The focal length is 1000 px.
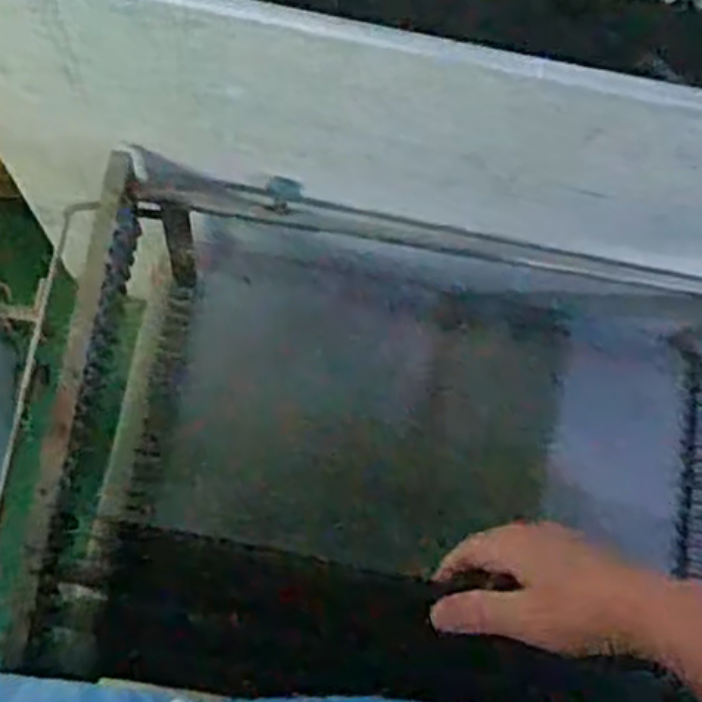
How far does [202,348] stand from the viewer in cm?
99.8

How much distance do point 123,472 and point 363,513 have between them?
0.788 feet

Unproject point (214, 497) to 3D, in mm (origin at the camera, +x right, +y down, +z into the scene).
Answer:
(-138, 145, 1001)

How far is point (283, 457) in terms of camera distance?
1011 mm

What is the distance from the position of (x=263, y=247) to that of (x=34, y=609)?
427 mm

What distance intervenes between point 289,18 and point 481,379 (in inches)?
20.83

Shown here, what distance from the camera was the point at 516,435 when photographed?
1.02 m

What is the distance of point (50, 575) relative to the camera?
2.326ft

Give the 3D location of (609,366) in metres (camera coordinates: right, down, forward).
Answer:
(0.254, 0.013, 1.044)

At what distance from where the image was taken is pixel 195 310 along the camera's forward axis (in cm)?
99.3

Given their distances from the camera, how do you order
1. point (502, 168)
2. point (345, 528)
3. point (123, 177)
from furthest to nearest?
point (345, 528) → point (123, 177) → point (502, 168)

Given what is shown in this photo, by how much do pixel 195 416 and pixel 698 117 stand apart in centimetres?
58.5

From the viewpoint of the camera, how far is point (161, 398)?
992 millimetres

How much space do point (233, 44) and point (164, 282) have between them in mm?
474

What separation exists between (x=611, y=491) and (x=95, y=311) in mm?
559

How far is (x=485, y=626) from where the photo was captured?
624 mm

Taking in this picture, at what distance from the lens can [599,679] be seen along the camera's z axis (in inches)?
23.10

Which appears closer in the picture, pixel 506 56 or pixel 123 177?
pixel 506 56

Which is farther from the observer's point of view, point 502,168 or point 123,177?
point 123,177

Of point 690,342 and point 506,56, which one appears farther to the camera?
point 690,342

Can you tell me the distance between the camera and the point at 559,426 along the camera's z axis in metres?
1.03

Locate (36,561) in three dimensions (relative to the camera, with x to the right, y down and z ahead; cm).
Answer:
(-22.7, 15.0, 70.9)

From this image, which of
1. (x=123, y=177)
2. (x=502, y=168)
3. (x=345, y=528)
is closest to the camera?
(x=502, y=168)
